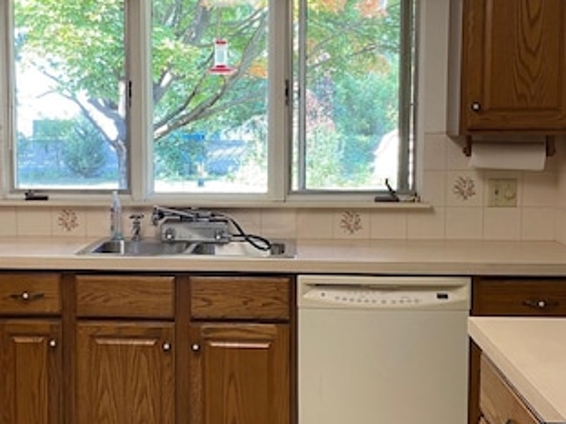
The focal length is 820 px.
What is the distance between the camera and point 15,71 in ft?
11.2

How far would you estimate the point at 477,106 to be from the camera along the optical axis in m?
3.10

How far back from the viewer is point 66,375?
290cm

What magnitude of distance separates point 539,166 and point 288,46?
1095 mm

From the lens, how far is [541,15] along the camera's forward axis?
306 centimetres

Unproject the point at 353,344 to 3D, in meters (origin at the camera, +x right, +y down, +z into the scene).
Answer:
(0.24, 0.46, 2.86)

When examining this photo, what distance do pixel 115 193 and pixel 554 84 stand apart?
1733 mm

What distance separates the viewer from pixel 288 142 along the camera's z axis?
3448mm

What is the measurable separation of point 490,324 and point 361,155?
1.59 meters

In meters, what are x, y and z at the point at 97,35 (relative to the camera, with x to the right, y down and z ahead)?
(-0.78, -0.74, 3.42)

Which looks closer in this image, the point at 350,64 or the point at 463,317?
the point at 463,317

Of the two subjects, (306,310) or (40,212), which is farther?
(40,212)

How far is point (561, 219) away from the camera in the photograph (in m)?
3.33

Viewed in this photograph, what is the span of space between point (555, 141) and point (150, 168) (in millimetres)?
1638

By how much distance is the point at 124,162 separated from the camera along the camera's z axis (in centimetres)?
345

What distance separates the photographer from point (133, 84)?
11.2 ft

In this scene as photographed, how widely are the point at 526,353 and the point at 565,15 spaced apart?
5.71 ft

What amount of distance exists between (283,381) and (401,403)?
414 mm

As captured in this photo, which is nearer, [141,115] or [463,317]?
[463,317]

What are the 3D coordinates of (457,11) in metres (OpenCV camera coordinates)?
(0.65, -0.75, 3.17)

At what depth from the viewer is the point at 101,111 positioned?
3.45m
